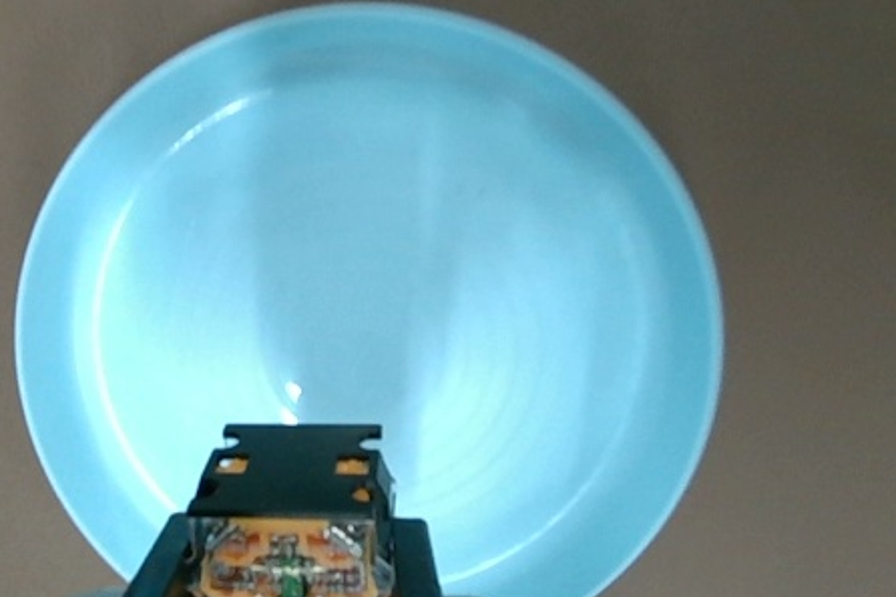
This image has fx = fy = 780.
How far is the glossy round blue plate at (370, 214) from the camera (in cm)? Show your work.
Actual span: about 18.2 cm
Opposite edges: (27, 257), (720, 354)
Span in the image = sqrt((720 - 27)^2 + (354 - 257)^2) = 700 px
Distance = focal length * actual span / span in the image = 780 * 18.2 / 700 = 20.3 cm
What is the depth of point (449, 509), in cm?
23.0
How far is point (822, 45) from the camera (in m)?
0.200
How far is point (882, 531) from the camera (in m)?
0.233
